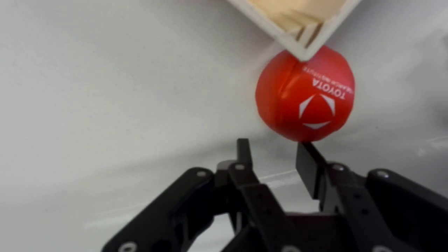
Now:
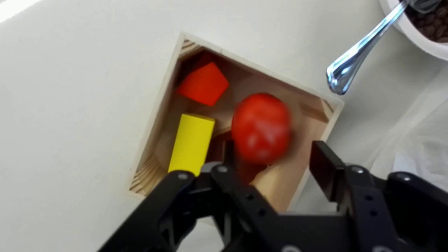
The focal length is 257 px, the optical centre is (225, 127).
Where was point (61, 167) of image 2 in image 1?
out of view
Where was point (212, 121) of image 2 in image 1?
moved
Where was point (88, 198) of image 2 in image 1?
out of view
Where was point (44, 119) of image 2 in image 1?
out of view
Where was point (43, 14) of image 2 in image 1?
out of view
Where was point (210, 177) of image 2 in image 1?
on the gripper
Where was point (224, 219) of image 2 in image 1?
on the gripper
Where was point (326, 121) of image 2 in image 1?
moved
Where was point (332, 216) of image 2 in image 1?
on the gripper
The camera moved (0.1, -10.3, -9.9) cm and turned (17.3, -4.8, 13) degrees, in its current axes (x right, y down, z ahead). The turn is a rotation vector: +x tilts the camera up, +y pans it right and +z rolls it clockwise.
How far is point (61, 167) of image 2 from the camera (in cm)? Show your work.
Match in image 1: out of view, so can't triangulate
Depth by eye ≈ 25.9 cm
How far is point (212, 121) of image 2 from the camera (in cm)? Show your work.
Match in image 1: it moved, so can't triangulate
Depth by eye ≈ 22.4 cm
